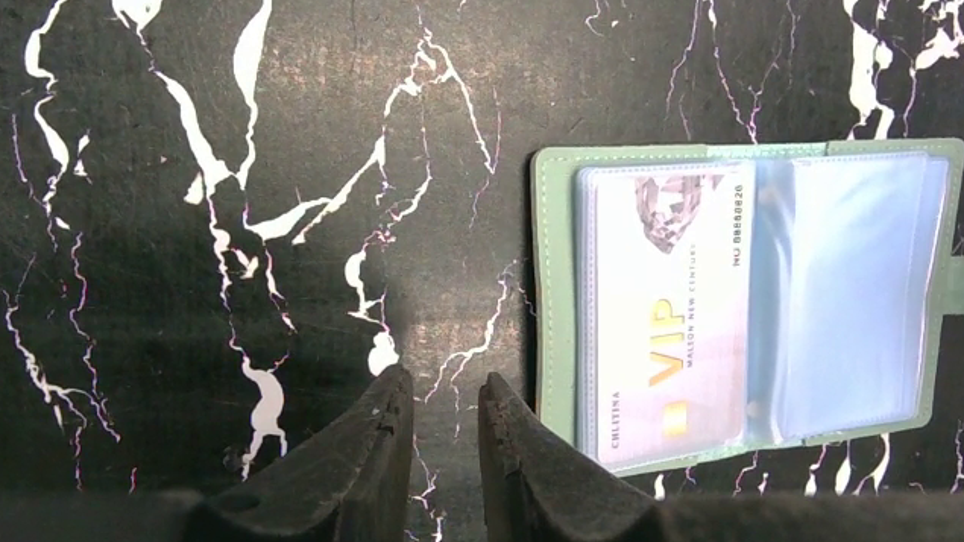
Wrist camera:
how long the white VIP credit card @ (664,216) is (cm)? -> It comes to about 9.1 centimetres.
